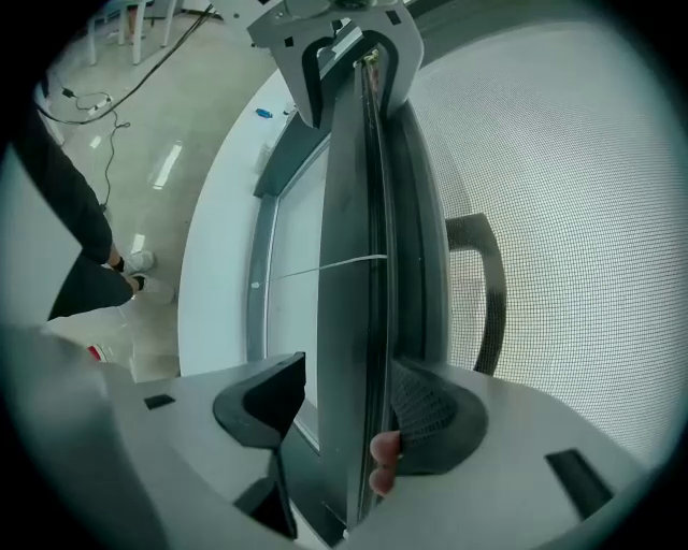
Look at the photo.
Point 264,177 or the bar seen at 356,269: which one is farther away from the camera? Point 264,177
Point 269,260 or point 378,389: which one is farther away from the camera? Point 269,260
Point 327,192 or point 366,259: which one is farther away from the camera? Point 327,192
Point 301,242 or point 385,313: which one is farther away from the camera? Point 301,242
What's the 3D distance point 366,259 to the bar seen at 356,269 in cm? 1.0 centimetres
